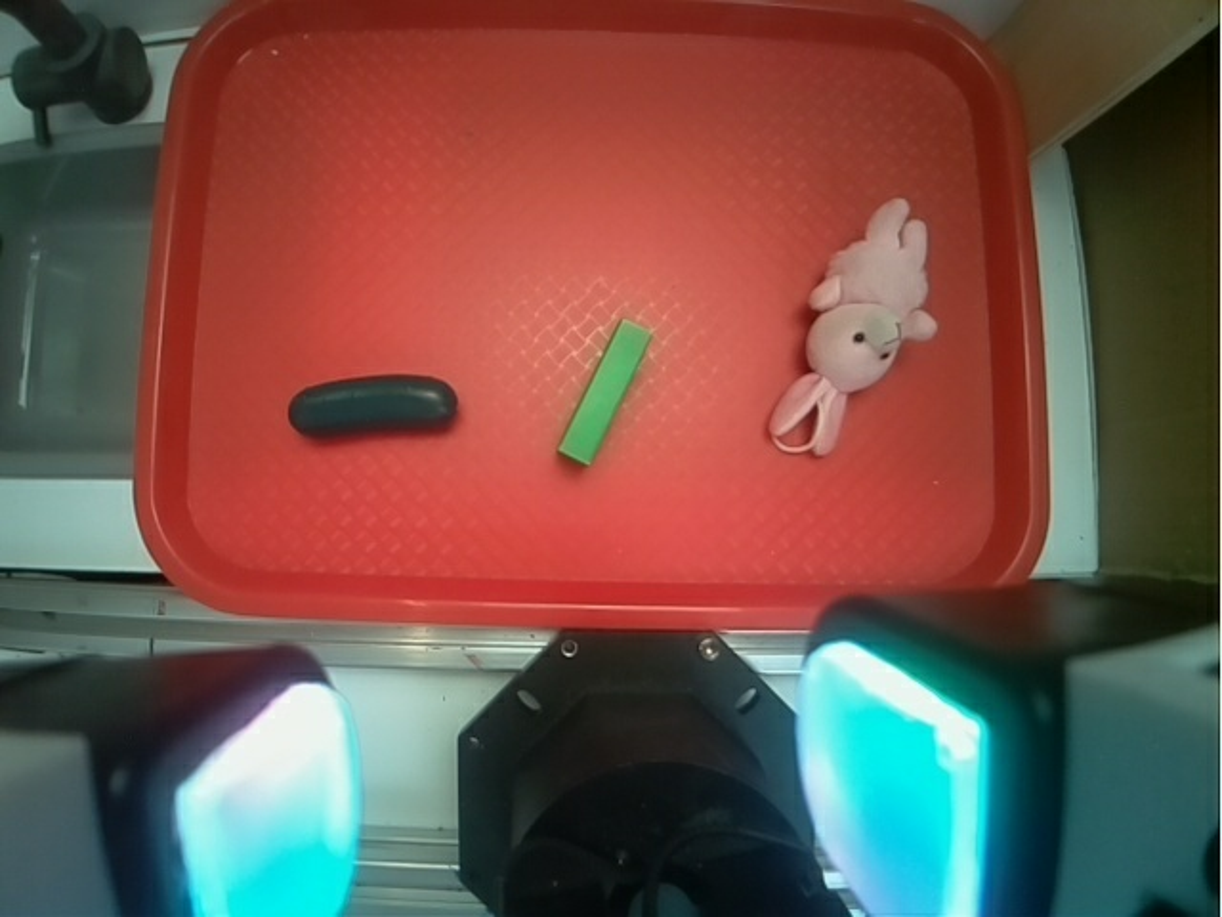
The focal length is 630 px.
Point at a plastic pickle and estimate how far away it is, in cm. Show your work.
Location: (371, 407)
Endpoints: (288, 411), (456, 399)
Size in the image = √((456 - 288)² + (411 - 399)²) = 168 px
Physical size ≈ 6.9 cm
Distance = focal length · physical size / size in the image = 630 · 6.9 / 168 = 25.9 cm
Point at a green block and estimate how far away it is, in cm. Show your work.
Location: (604, 390)
Endpoints: (573, 459), (638, 325)
Size in the image = √((638 - 573)² + (459 - 325)²) = 149 px
Physical size ≈ 6.0 cm
Distance = focal length · physical size / size in the image = 630 · 6.0 / 149 = 25.4 cm
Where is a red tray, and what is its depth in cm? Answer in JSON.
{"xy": [571, 587], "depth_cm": 27.3}
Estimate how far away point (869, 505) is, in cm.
27.8
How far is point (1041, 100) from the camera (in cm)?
27.9
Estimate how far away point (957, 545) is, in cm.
27.7
